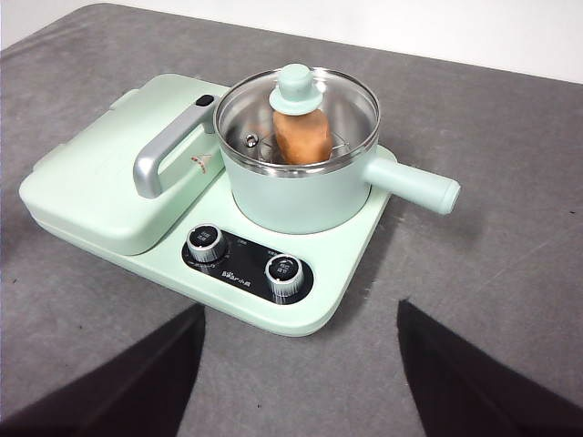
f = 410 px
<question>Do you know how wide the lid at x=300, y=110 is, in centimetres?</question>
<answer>10.2 centimetres</answer>
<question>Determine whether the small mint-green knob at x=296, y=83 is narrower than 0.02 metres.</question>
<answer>No</answer>
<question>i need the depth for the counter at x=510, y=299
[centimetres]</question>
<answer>It's roughly 40.8 centimetres from the lens.</answer>
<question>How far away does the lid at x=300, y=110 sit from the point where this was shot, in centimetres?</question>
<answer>I'd say 36.3 centimetres.</answer>
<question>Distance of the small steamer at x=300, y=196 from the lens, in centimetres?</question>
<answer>Estimated at 36.4 centimetres.</answer>
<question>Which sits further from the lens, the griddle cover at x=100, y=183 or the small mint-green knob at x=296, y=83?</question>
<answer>The griddle cover sits farther back.</answer>
